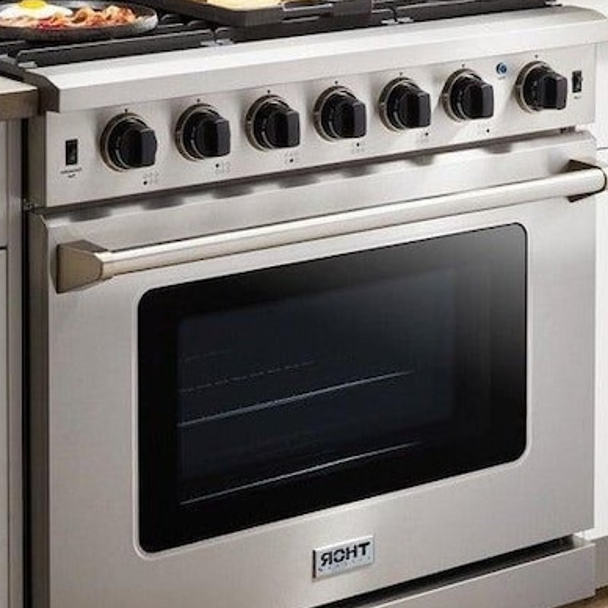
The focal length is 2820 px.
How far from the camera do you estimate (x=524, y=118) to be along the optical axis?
13.7 ft

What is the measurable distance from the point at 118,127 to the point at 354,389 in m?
0.68

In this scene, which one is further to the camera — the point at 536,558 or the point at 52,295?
the point at 536,558

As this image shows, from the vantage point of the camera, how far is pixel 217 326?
12.6 feet

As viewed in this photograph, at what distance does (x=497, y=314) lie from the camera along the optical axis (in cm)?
422

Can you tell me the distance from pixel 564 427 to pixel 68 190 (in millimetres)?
1143

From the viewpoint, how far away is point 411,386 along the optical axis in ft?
13.7

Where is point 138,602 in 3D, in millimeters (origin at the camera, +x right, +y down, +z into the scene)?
(-225, 407, 3849)

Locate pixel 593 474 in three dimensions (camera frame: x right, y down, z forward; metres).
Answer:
(0.46, 0.27, 4.51)

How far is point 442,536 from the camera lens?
14.0ft

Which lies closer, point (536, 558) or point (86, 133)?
point (86, 133)

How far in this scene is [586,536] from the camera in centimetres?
461

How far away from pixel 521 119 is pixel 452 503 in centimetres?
59

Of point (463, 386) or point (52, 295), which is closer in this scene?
point (52, 295)

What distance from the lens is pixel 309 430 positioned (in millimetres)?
4046

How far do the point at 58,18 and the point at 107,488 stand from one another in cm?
71

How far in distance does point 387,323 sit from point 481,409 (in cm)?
26

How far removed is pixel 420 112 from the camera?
3919 mm

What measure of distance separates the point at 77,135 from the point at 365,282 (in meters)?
0.62

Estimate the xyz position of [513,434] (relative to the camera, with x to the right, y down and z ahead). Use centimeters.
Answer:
(32, 20, 432)

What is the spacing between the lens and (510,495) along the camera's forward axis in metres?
4.35
